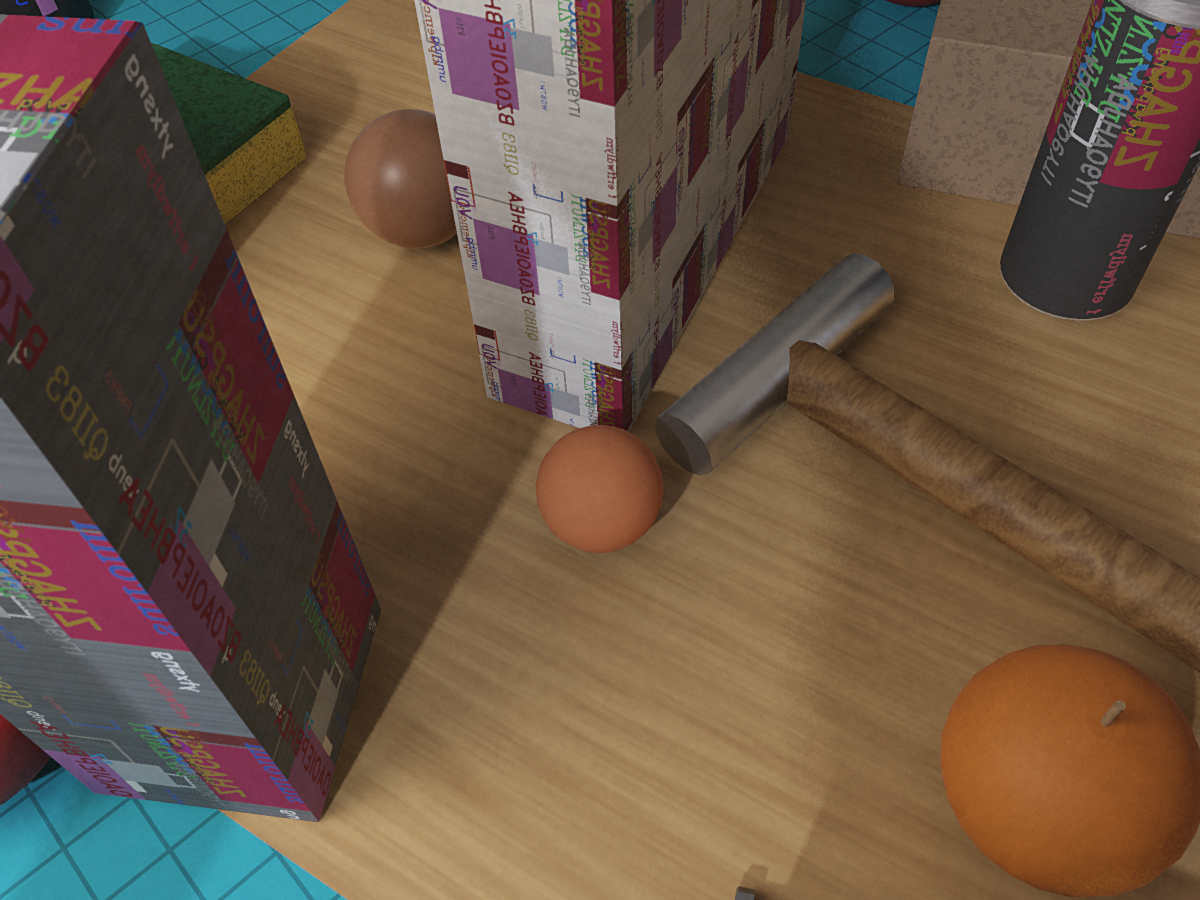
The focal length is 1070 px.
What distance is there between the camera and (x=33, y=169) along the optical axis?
0.532 feet

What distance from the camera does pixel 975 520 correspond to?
35.7 centimetres

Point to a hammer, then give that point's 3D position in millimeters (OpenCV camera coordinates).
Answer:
(923,454), at (110, 2, 361)

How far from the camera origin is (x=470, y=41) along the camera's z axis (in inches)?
11.16

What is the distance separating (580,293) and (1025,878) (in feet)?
0.69

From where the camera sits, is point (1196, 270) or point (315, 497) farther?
point (1196, 270)

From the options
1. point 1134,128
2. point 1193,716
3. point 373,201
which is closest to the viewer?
point 1193,716

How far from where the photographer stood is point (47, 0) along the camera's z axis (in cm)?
54.3

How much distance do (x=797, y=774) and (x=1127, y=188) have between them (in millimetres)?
230

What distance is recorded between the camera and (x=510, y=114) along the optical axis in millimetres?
297

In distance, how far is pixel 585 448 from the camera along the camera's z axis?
0.34 meters

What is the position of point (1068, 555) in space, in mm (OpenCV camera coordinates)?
(148, 33, 338)

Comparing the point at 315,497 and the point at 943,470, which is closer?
the point at 315,497

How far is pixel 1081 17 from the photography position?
16.77 inches

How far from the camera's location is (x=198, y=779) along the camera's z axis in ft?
0.97

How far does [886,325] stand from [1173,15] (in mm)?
145

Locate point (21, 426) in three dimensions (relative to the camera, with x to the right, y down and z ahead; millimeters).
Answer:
(-89, -4, 164)

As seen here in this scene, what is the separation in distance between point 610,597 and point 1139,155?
23.2 cm
